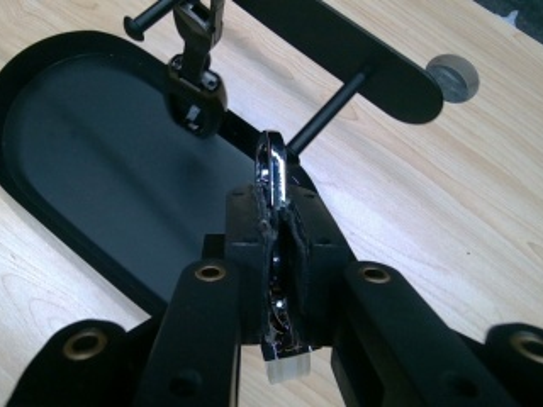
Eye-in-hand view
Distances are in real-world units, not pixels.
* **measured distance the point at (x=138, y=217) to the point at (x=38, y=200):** 8.3cm
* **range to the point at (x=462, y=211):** 31.9cm
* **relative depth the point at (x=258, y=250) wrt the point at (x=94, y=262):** -19.0cm
